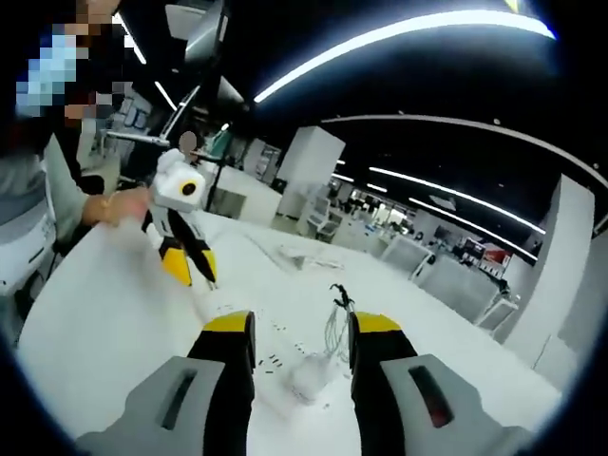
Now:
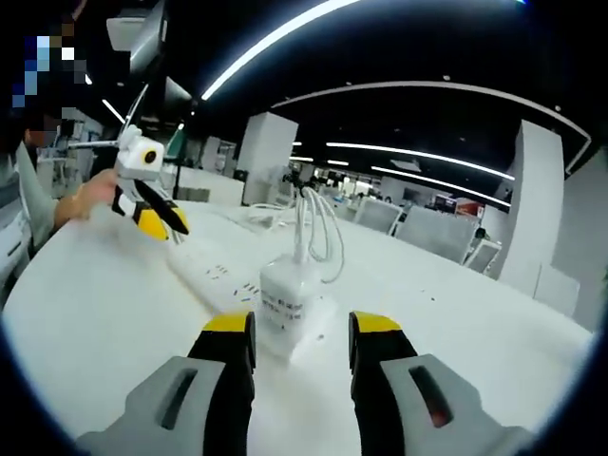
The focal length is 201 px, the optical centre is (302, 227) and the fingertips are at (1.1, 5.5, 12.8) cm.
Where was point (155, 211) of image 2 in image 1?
[183, 249]
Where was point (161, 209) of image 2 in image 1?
[190, 247]
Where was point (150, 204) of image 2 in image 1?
[179, 241]
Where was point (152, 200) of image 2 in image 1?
[183, 236]
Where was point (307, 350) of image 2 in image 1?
[313, 418]
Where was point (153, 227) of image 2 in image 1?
[178, 268]
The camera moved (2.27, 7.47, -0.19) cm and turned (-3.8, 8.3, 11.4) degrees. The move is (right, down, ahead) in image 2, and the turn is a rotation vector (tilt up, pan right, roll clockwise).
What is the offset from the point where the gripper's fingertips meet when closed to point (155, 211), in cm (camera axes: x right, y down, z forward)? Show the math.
In image 1: (183, 249)
Lens distortion: too large to triangulate
Depth ≈ 22.8 cm
Right of the camera ≈ -20.9 cm
Down from the camera ≈ -2.3 cm
Offset = (right, down, depth) - fingertips = (-20.9, -2.3, 22.8) - (1.1, 5.5, 12.8) = (-22.0, -7.8, 10.0) cm
Is that point where the fingertips would close? no
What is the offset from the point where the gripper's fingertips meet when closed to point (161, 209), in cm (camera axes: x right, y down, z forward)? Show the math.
In image 1: (190, 247)
Lens distortion: too large to triangulate
Depth ≈ 23.1 cm
Right of the camera ≈ -19.9 cm
Down from the camera ≈ -2.6 cm
Offset = (right, down, depth) - fingertips = (-19.9, -2.6, 23.1) - (1.1, 5.5, 12.8) = (-21.0, -8.1, 10.3) cm
Is that point where the fingertips would close? no
